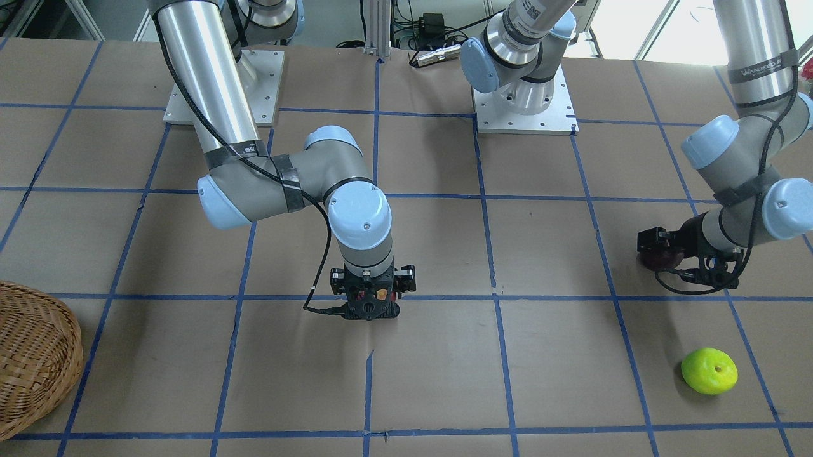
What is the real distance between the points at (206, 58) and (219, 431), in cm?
57.3
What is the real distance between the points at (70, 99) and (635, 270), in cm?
135.2
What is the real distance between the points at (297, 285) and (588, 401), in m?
0.571
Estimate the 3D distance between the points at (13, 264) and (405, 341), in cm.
77.0
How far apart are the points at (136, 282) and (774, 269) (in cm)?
128.3
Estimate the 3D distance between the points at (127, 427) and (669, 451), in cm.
89.4
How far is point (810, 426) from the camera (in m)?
0.771
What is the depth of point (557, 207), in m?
0.982
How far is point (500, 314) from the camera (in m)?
0.847
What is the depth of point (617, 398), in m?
0.779
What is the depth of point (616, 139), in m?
1.088
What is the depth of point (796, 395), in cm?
79.8
